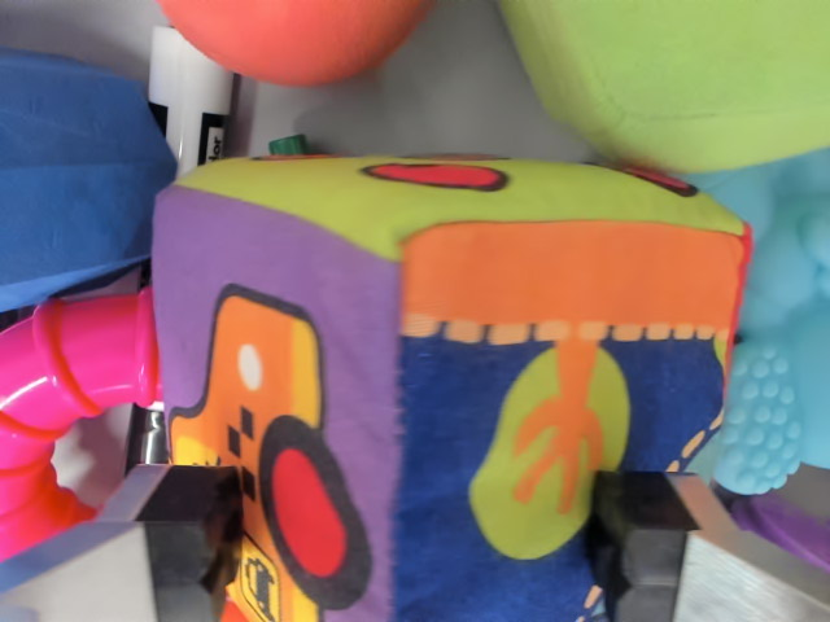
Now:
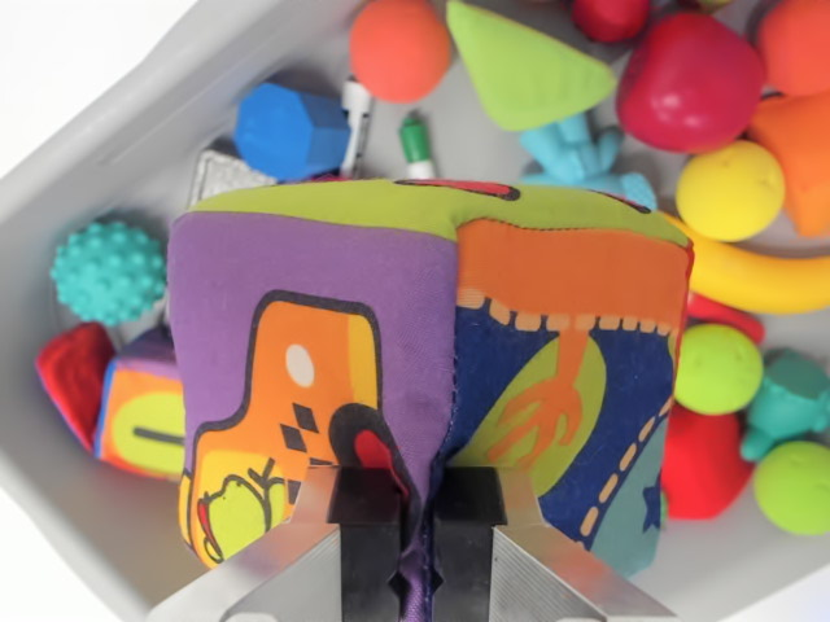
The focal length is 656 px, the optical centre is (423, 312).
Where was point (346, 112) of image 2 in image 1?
[163, 108]
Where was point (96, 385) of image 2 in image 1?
out of view
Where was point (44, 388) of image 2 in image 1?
out of view
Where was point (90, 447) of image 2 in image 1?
out of view
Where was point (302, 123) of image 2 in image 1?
out of view
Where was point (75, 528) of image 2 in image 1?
out of view
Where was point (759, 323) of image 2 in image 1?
out of view
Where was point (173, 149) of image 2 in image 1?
out of view
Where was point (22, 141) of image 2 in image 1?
out of view
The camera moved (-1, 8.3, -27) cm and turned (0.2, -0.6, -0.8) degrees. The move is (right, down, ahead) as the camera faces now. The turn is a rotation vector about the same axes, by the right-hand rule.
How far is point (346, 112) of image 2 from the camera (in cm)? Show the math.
In image 1: (163, 108)
Lens distortion: small
Corrected for the turn = (163, 108) rotated by (-0.2, 0.6, 0.8) degrees = (174, 108)
Disparity in x = 174 − 346 = -172 px
Pixels from centre = 174 − 423 = -249 px
Depth = (focal length × move right − pixels from centre × move ahead) / disparity = (656 × (-1) − (-249) × (-27)) / (-172) = (-656 − 6723) / (-172) = -7379 / (-172) = 42.9 cm
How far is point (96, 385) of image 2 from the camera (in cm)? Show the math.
In image 1: out of view, so can't triangulate
Depth ≈ 44.6 cm
